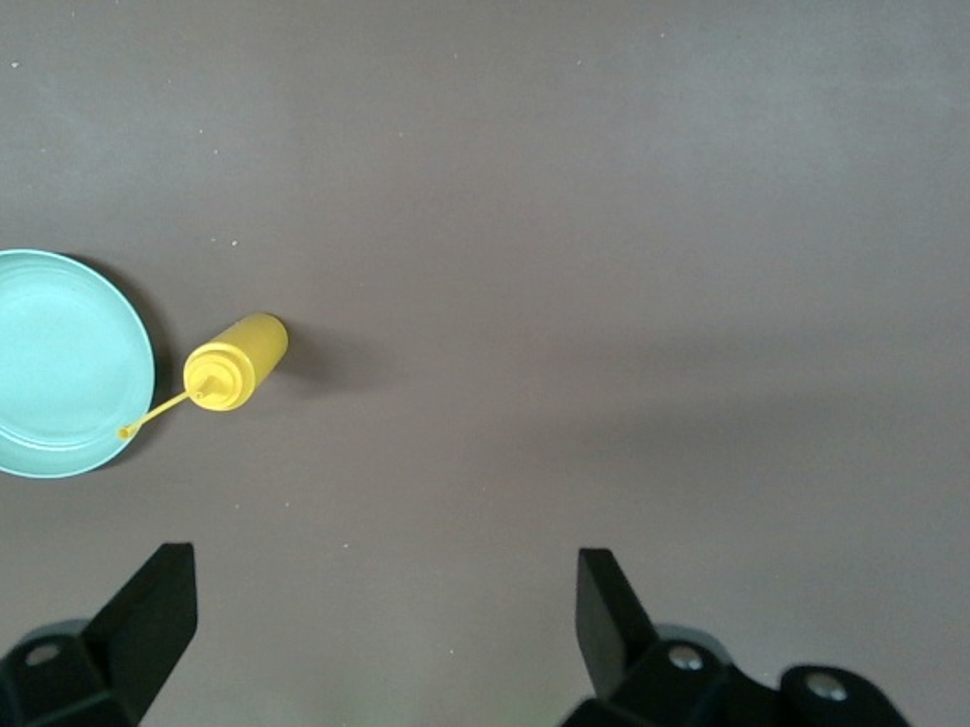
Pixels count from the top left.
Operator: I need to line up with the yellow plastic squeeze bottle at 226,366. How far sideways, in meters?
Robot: It comes to 0.122 meters left.
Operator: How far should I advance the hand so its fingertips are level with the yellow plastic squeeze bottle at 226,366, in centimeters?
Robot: About 26.0 centimeters.
